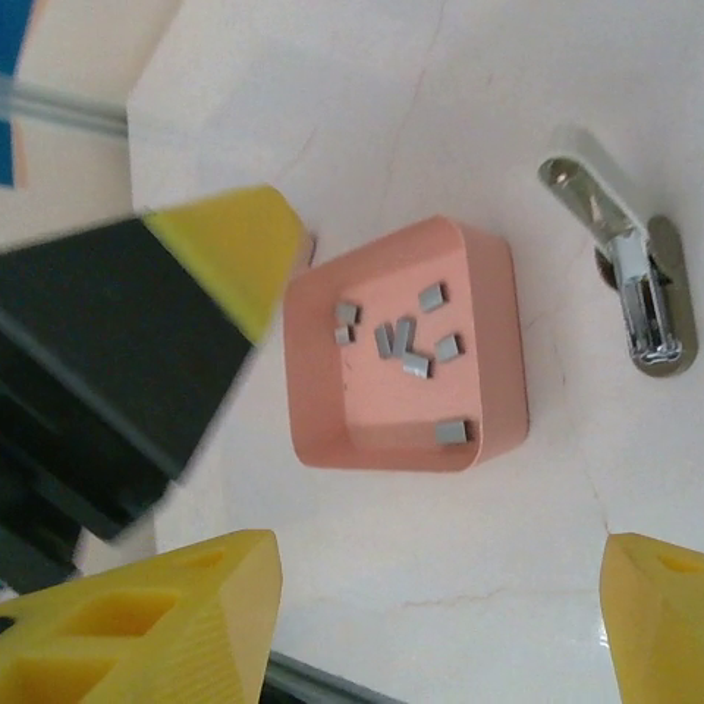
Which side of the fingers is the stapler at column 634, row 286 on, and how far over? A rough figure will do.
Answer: Right 8 centimetres
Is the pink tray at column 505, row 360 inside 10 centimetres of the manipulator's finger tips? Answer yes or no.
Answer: No
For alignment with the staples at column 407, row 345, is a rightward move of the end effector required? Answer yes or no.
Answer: No
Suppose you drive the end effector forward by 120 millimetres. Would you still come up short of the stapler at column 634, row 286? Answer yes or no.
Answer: Yes
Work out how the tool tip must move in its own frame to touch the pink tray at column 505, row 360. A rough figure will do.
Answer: Right 3 centimetres, then down 6 centimetres, then forward 19 centimetres
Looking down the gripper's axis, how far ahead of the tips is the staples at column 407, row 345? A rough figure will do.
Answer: About 26 centimetres
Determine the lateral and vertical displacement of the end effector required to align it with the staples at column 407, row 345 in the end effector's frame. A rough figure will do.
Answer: Left 2 centimetres, then down 9 centimetres
